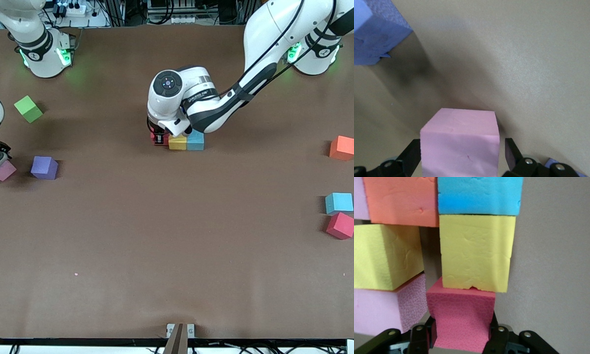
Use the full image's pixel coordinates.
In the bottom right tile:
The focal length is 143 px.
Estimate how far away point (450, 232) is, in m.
0.112
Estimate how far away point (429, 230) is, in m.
0.174
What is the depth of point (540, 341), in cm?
9.8
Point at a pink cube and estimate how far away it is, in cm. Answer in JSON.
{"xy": [383, 310], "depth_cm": 14.6}
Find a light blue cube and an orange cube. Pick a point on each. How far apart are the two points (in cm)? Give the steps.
Light blue cube: pixel (479, 195), depth ≈ 10.1 cm
Orange cube: pixel (402, 199), depth ≈ 11.0 cm
Gap across the image ≈ 6.0 cm
Depth gap = 11.0 - 10.1 = 0.9 cm
Straight-line distance = sqrt(gap across the image^2 + depth gap^2) = sqrt(6.0^2 + 0.9^2) = 6.1 cm
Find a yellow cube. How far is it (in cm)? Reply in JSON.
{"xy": [475, 252], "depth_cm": 11.4}
